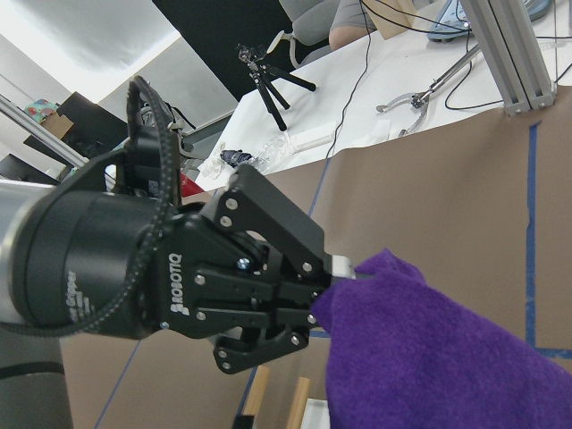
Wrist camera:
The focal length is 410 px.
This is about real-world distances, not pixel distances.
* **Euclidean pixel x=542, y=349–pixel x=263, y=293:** 37.7 centimetres
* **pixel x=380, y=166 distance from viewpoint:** 77.8 centimetres
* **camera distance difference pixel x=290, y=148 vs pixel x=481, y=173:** 61.6 centimetres
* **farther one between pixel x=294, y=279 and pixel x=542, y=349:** pixel x=542, y=349
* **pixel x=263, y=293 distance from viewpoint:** 20.4 centimetres
